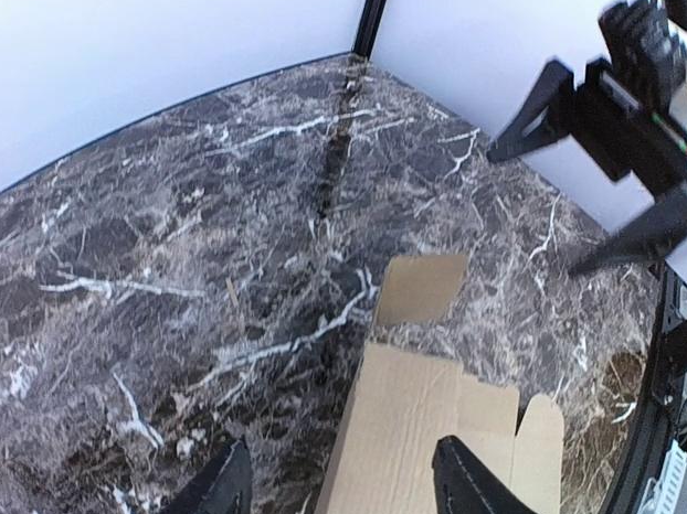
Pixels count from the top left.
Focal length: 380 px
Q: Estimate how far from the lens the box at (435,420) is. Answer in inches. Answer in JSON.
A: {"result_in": 7.3}
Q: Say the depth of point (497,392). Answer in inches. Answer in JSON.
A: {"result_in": 12.4}
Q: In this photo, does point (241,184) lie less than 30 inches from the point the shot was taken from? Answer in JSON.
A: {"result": true}
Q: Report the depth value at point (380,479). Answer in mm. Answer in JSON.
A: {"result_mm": 164}
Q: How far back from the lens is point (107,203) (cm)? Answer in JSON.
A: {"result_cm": 34.9}
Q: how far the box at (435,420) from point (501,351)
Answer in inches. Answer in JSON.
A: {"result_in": 7.5}
